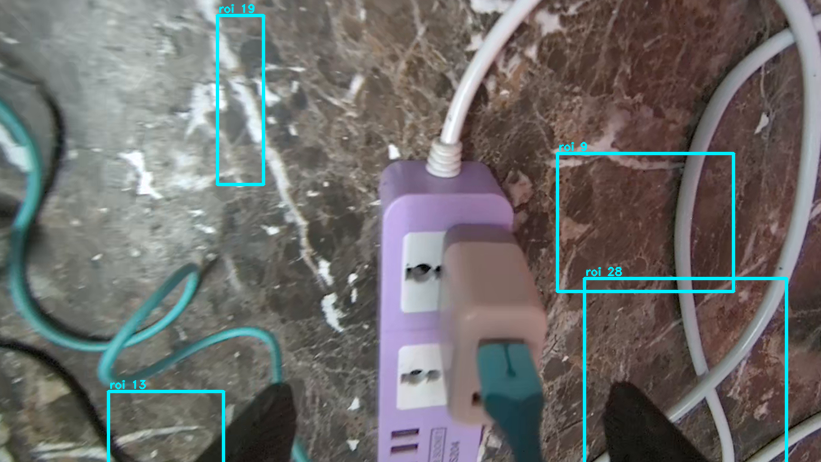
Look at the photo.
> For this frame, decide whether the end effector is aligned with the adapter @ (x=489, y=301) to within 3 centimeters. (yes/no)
Yes.
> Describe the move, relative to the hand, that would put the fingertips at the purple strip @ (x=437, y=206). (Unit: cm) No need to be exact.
Left 0 centimeters / up 1 centimeter / forward 6 centimeters.
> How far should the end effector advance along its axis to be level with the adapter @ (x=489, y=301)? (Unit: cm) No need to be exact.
Roughly 2 centimeters.
